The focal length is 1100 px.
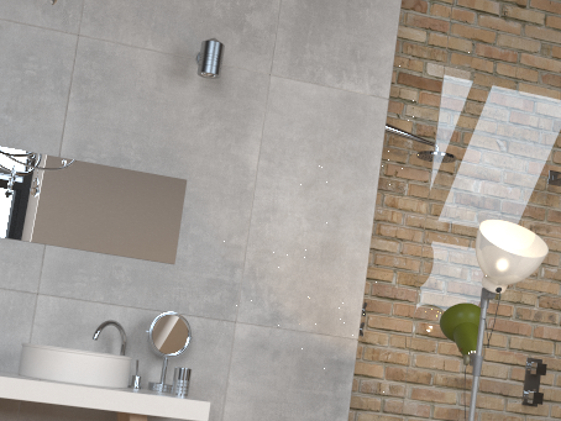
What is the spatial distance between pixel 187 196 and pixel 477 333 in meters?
1.44

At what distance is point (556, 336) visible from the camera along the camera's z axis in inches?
179

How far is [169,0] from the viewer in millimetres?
4901

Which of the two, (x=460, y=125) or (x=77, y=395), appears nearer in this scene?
(x=77, y=395)

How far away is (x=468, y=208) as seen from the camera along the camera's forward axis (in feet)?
14.7

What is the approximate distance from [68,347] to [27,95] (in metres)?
1.09

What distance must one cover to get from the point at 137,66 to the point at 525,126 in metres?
1.69

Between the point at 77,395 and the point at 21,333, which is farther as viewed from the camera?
the point at 21,333

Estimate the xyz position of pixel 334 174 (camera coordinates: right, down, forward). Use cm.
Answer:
(25, -16, 502)

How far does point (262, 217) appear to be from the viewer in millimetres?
4913

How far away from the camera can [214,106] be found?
16.1ft

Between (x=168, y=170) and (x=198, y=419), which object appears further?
(x=168, y=170)

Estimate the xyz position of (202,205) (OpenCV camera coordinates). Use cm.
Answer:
(-35, -2, 485)

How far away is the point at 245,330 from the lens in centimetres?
484

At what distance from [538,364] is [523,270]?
79cm

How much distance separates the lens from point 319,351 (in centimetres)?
492

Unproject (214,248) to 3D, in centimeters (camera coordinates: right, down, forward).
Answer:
(-29, 17, 484)

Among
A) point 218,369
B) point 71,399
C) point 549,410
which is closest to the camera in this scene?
point 71,399

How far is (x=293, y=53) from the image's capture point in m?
5.03

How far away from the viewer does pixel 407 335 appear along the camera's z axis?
549cm

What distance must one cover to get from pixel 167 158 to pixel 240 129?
359mm

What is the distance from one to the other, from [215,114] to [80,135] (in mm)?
602

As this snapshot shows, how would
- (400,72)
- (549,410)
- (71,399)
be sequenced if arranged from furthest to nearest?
(400,72) > (549,410) > (71,399)
